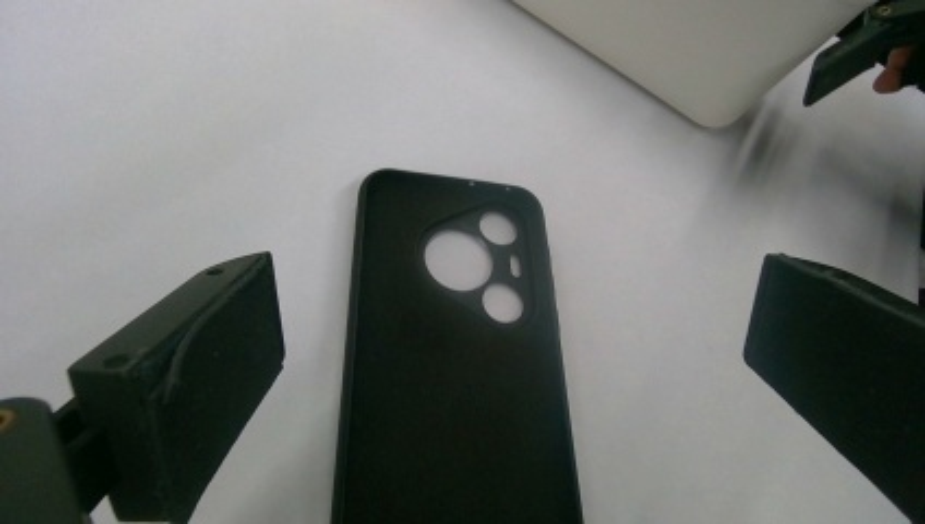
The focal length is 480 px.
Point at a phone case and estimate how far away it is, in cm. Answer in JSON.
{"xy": [457, 455], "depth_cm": 15.7}
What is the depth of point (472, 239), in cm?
20.4
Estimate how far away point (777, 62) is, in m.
0.241
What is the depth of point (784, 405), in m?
0.209
